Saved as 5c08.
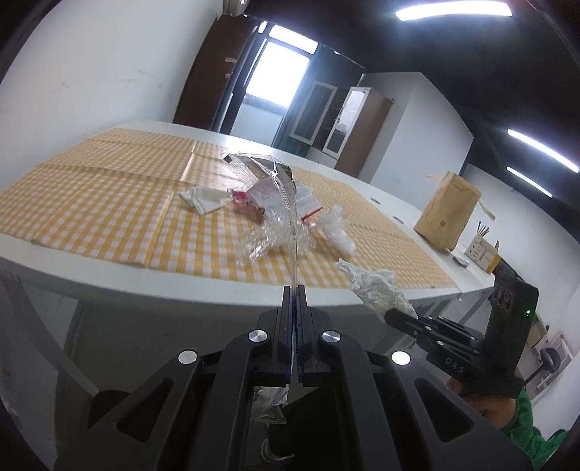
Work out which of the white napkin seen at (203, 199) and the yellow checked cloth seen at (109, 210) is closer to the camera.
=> The yellow checked cloth.
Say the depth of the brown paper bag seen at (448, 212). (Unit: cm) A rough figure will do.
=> 78 cm or so.
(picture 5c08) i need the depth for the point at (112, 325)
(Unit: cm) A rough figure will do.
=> Depth: 18 cm.
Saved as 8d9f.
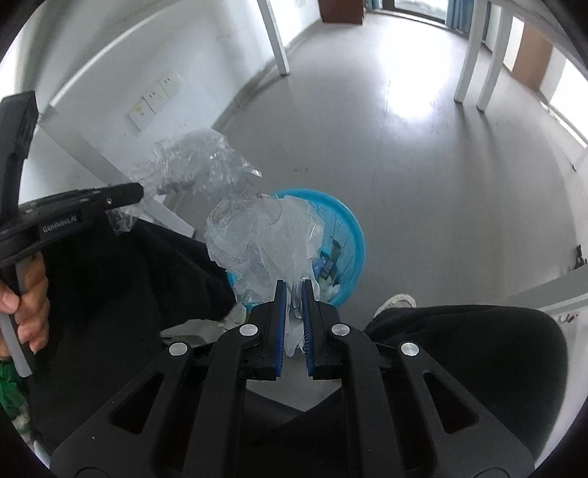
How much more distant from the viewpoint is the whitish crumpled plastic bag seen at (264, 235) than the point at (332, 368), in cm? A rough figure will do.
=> by 6 cm
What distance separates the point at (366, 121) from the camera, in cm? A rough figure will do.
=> I'd say 85 cm.
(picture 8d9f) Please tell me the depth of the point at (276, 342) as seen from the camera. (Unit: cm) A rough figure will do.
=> About 7 cm.
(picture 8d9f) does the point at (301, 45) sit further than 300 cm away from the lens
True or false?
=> False.
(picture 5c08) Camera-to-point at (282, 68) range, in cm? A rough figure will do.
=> Roughly 291 cm.
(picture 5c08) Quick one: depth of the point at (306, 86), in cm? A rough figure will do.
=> Maybe 293 cm.
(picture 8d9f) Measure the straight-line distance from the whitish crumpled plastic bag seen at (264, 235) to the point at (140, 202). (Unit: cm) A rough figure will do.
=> I'd say 13 cm.
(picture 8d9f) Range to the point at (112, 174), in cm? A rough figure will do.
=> 42 cm or so.
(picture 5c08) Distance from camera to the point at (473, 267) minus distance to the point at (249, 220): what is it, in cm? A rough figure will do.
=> Estimated 57 cm.
